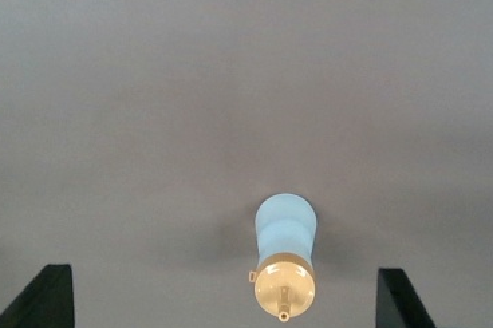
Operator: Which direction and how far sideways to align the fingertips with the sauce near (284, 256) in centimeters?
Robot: 3.3 right
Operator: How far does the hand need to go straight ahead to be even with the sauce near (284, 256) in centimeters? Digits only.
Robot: 28.6
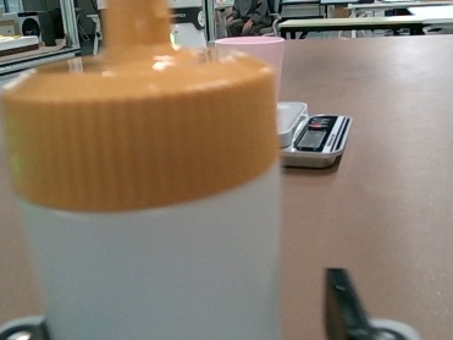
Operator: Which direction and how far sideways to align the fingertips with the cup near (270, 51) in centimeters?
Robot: 3.4 right
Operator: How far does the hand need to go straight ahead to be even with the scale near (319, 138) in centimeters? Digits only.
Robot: 33.3
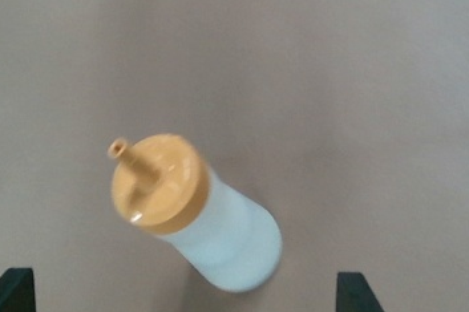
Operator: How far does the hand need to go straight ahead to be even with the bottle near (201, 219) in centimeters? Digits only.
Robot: 12.2
